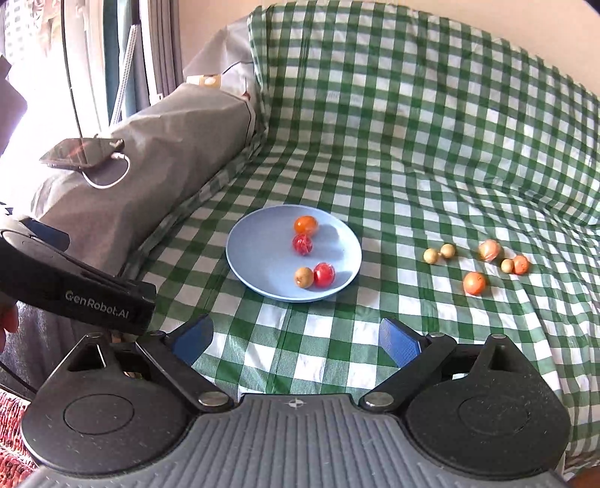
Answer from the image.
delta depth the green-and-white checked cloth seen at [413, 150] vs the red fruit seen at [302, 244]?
It's 24.0 cm farther away.

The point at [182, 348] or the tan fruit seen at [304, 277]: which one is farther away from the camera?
The tan fruit seen at [304, 277] is the more distant one.

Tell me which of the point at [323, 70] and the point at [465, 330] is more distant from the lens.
The point at [323, 70] is the farther one.

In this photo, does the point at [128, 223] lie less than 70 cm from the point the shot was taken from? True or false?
True

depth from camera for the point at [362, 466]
I'd estimate 3.8 cm.

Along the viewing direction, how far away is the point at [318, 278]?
It's 37.4 cm away.

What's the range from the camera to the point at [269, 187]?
Estimated at 55.8 cm.

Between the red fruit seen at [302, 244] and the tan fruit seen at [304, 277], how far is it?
About 6.3 cm, straight-line.

